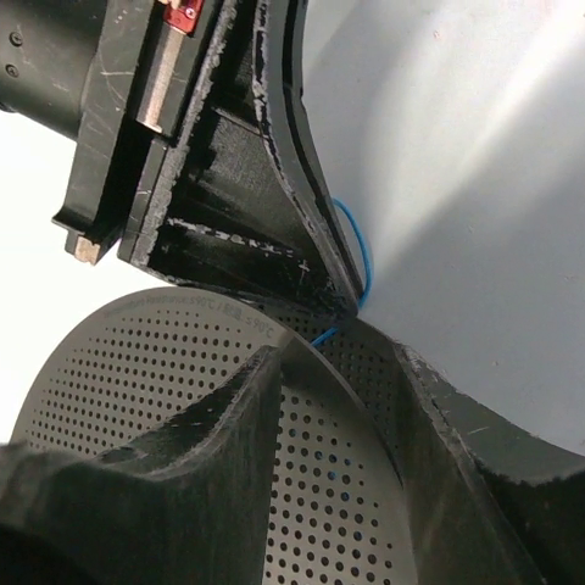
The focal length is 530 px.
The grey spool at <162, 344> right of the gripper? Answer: No.
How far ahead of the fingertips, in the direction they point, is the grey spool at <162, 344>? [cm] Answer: ~2.1 cm.
